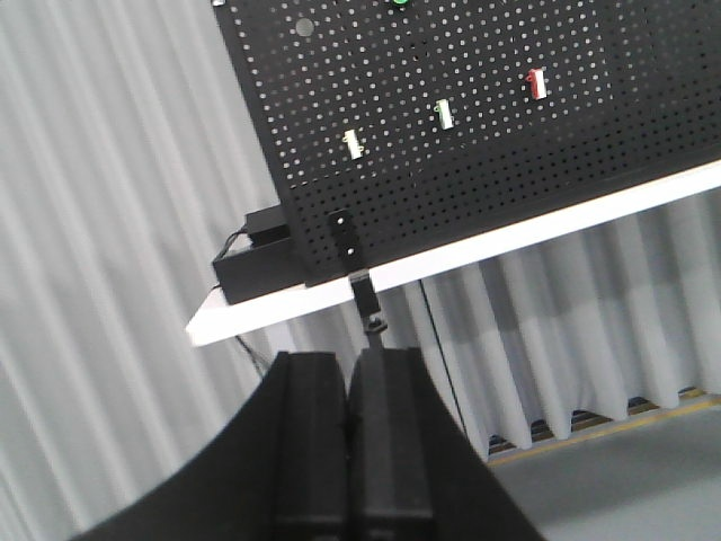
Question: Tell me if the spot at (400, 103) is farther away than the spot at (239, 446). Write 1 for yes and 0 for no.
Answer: 1

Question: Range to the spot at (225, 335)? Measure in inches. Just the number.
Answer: 30.8

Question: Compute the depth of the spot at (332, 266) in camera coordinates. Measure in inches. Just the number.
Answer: 31.1

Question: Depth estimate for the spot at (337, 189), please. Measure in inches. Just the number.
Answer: 30.3

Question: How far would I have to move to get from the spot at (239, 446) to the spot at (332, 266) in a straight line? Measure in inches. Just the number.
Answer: 27.7

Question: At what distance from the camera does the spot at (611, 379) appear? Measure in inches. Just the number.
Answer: 61.4

